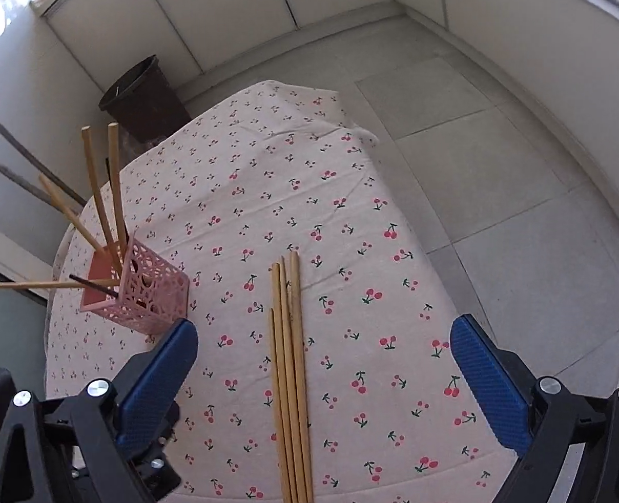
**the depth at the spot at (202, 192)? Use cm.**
It's about 40.3 cm away.

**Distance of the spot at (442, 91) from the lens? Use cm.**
It's 70.9 cm away.

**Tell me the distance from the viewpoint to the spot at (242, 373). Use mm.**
Close to 280 mm.

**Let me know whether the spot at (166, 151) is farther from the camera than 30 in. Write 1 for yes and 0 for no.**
0

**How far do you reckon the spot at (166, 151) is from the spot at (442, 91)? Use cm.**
Looks like 68.8 cm.

